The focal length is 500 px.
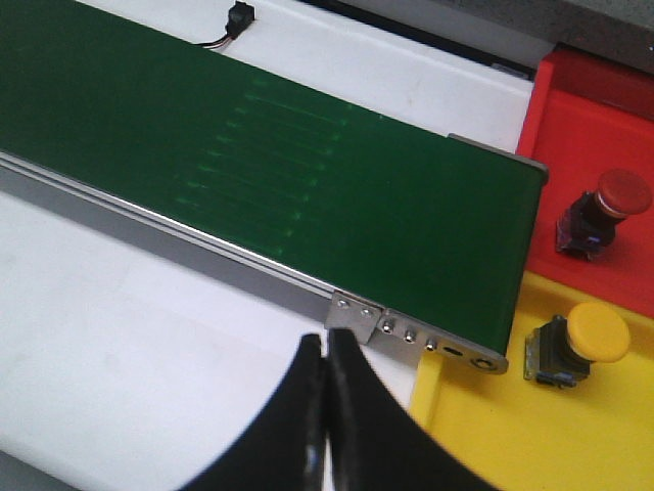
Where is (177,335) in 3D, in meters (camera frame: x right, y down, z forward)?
(-0.105, 0.073, 0.362)

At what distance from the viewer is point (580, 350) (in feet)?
1.006

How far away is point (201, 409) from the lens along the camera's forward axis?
1.114ft

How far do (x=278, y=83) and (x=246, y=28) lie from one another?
0.534 feet

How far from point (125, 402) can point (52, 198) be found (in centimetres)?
18.0

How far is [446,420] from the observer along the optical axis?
349mm

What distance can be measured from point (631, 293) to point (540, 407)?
0.425ft

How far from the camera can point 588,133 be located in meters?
0.489

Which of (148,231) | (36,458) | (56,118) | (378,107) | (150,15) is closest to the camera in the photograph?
(36,458)

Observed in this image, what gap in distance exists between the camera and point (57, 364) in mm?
345

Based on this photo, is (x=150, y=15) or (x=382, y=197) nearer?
(x=382, y=197)

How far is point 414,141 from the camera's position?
1.238ft

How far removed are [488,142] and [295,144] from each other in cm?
20.6

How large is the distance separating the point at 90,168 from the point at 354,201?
0.180 m

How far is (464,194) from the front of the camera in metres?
0.358

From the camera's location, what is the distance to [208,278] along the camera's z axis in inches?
15.20

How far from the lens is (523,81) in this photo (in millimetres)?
517

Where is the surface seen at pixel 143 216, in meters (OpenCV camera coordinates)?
(-0.119, -0.012, 0.334)

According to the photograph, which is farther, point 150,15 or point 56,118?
point 150,15

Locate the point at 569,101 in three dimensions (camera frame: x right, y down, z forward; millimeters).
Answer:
(245, -132, 507)

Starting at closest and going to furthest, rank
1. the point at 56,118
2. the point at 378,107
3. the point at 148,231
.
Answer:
the point at 56,118 → the point at 148,231 → the point at 378,107

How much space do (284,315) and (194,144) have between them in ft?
0.462

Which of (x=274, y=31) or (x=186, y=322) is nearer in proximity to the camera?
(x=186, y=322)
